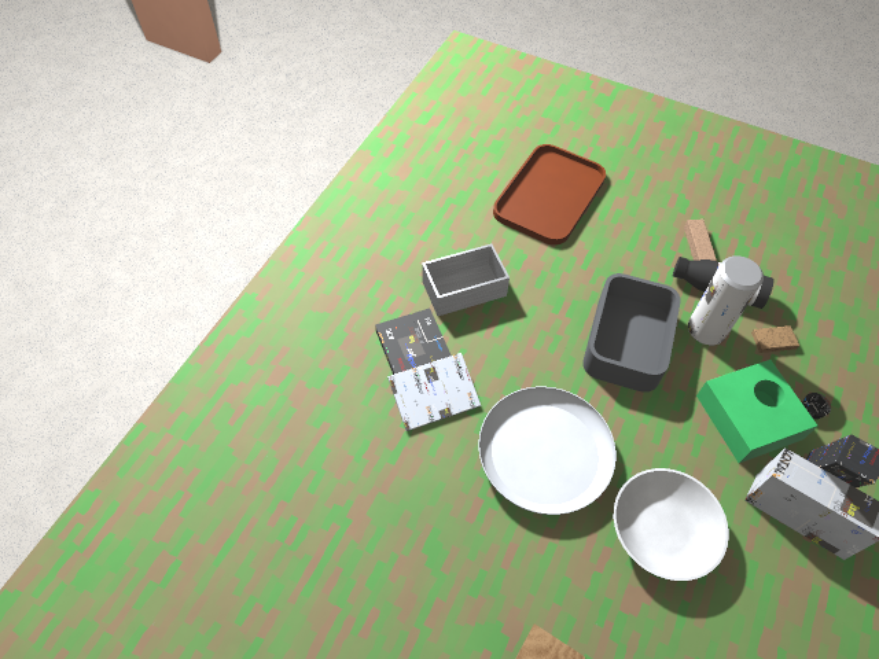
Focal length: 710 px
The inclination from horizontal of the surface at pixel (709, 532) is 41°.
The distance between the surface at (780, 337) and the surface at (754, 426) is 17.1 cm.
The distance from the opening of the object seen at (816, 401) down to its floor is 1.1 cm.
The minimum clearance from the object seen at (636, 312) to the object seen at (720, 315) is 2.3 cm.
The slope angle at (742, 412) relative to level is 0°.
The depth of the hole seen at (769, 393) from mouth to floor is 2.9 cm.
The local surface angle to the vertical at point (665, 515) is 90°.
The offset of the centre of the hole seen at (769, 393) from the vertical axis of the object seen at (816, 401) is 7.2 cm.
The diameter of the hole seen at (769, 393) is 3.8 cm.
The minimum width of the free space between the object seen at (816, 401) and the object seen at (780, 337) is 7.3 cm.
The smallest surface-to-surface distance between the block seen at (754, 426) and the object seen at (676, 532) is 7.1 cm.
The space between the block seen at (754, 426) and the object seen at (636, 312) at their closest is 4.9 cm.
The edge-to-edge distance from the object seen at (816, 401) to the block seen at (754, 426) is 2.0 cm.
